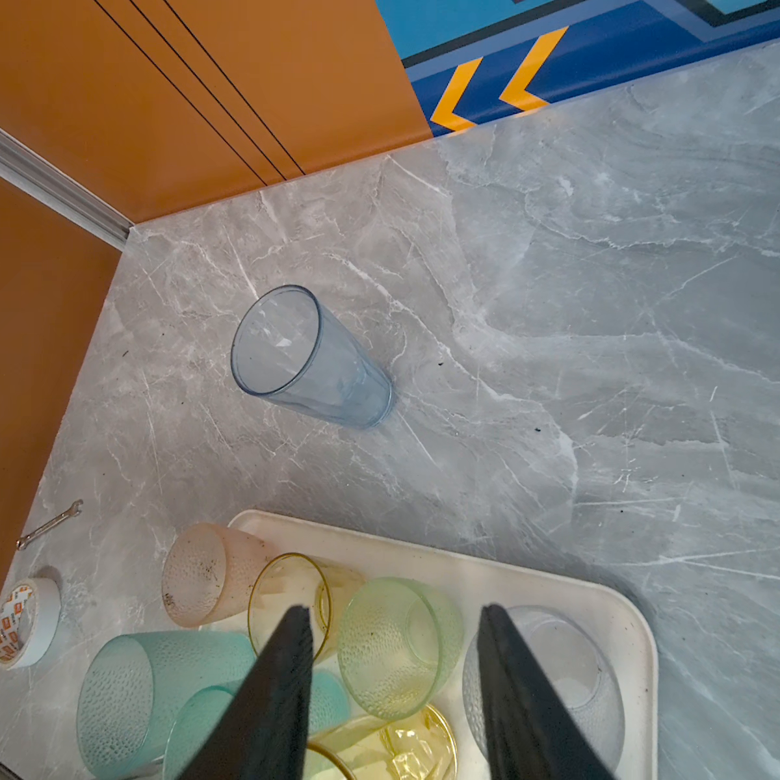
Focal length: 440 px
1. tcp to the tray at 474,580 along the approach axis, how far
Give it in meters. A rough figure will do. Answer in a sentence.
Measured along the approach axis, the fingertips are short of the tray at 474,580 by 0.17 meters.
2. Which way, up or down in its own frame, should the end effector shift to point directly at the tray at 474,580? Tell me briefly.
Move down.
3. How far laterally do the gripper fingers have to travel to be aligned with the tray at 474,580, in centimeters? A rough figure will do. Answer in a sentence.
In the left-right direction, the tray at 474,580 is displaced from the claw by 6 centimeters to the right.
